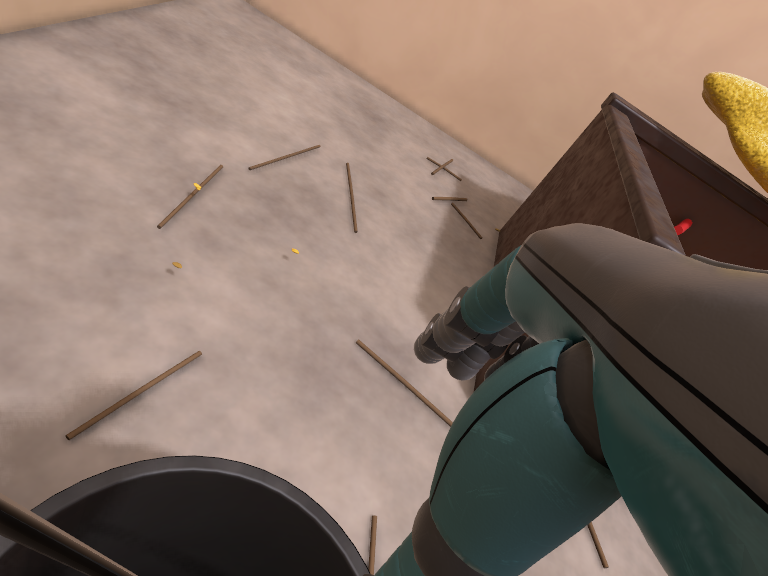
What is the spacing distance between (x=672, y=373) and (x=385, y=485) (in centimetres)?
87.0

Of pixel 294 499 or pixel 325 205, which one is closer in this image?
pixel 294 499

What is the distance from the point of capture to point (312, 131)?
5.170 feet

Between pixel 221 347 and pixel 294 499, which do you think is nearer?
pixel 294 499

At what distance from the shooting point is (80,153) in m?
1.047

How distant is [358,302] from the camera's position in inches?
45.33

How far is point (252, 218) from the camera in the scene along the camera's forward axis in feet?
3.835

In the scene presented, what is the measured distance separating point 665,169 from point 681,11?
64.4cm

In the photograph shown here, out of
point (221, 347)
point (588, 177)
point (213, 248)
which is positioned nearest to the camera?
point (221, 347)

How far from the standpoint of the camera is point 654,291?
0.077 metres

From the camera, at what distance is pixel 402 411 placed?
3.282 ft

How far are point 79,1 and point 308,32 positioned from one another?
881 millimetres

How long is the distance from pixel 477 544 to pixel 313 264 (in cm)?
108.8

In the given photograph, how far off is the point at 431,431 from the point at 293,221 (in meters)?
0.584

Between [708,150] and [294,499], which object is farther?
[708,150]

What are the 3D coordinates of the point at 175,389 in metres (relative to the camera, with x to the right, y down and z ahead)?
(-0.326, 0.159, 0.807)

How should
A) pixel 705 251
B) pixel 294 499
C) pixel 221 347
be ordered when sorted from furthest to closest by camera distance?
pixel 705 251
pixel 221 347
pixel 294 499

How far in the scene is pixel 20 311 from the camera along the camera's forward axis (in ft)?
2.530

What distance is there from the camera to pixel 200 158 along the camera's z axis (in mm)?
1224

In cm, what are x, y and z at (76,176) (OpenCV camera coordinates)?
(-59.7, -21.6, 100.1)

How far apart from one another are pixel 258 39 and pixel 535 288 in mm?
1996

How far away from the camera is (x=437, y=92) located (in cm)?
202.3

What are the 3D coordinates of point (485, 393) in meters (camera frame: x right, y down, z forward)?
(0.019, 0.019, 0.095)
